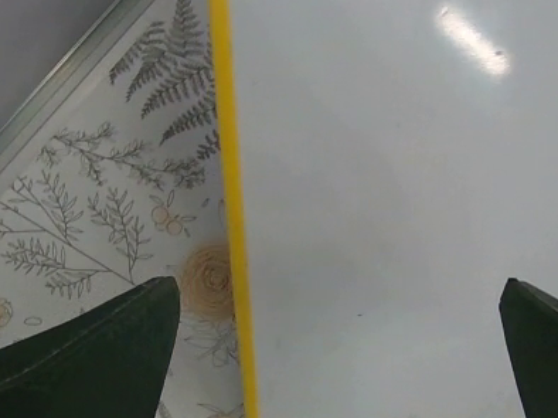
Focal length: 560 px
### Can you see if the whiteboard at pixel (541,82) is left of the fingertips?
no

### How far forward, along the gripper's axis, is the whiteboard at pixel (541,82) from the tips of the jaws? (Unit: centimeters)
8.7 cm

